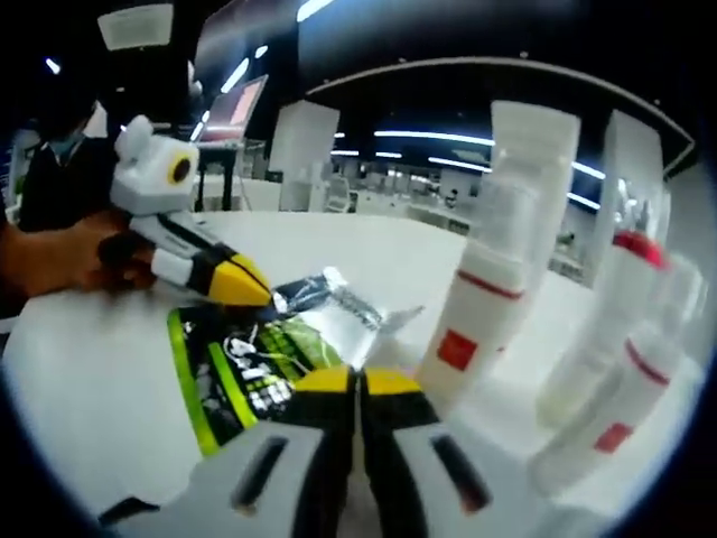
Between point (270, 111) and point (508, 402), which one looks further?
point (270, 111)

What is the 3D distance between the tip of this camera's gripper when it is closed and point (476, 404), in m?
0.087

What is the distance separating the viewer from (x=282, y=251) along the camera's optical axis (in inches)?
13.59

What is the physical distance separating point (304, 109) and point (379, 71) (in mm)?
2167

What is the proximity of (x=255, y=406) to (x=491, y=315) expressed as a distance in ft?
0.382

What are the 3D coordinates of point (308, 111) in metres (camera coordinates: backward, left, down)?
(-4.173, 1.049, -3.283)

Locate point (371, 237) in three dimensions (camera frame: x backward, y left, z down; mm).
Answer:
(-552, -32, -67)

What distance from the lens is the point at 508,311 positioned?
0.071 metres

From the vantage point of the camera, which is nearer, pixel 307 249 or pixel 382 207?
pixel 307 249

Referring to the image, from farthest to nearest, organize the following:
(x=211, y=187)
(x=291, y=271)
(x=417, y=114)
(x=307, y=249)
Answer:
(x=417, y=114) → (x=211, y=187) → (x=307, y=249) → (x=291, y=271)

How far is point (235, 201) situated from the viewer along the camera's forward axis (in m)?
1.778

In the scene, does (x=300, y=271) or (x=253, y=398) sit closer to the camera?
(x=253, y=398)

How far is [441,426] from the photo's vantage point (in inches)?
2.43

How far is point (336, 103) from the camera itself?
4.248 m

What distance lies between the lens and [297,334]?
163 mm

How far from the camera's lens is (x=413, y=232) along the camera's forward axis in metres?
0.737

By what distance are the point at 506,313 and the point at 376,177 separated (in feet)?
18.958

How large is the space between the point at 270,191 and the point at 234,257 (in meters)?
2.013

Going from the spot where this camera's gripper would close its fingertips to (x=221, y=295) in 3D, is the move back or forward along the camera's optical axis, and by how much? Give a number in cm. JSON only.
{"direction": "forward", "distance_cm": 2.6}

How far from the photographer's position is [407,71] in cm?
249.8

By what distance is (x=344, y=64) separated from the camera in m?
2.572

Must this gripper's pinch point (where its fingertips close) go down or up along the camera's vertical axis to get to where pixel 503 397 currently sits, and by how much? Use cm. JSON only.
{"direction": "down", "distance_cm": 4.8}

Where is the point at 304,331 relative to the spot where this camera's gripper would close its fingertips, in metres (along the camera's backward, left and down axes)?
(-0.041, 0.052, -0.006)

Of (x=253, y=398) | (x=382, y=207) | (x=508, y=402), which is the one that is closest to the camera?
(x=253, y=398)

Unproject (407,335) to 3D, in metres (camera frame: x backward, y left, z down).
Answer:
(-0.205, -0.045, 0.064)

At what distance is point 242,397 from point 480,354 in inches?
4.55

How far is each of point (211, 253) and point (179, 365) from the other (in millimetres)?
91
